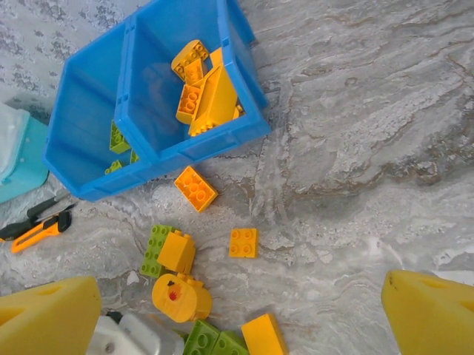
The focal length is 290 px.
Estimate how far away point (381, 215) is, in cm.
27.4
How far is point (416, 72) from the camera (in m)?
0.310
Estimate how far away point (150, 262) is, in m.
0.359
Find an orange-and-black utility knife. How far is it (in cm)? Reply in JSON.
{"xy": [58, 223], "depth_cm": 49.0}
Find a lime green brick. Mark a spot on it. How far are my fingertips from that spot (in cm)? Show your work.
Where the fingertips would meet: pixel (241, 287), depth ≈ 9.3 cm
Lime green brick: pixel (150, 268), depth ≈ 35.5 cm
Ahead = object depth − fingertip depth = 35.5 − 9.3 = 26.2 cm
Right of the fingertips ≈ -10.9 cm
Down from the fingertips ≈ 7.6 cm
Total distance = √(ahead² + right² + down²) = √(26.2² + (-10.9)² + 7.6²) = 29.4 cm
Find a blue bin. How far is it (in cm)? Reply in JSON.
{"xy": [121, 79], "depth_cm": 37.5}
